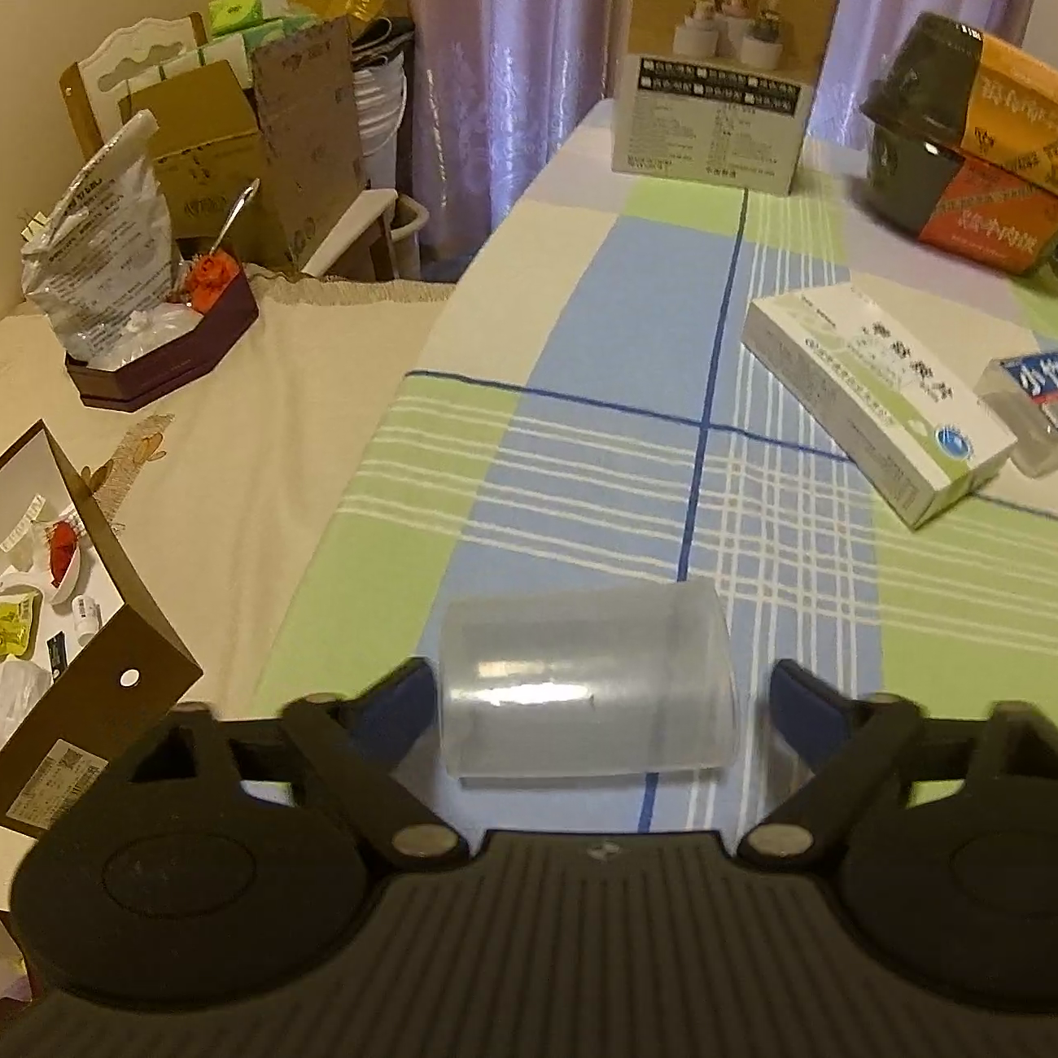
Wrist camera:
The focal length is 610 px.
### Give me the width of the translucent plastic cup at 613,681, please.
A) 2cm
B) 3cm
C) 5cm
C)

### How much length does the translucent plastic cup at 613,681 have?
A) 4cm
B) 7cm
B)

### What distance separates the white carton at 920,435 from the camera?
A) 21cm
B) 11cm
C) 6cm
A)

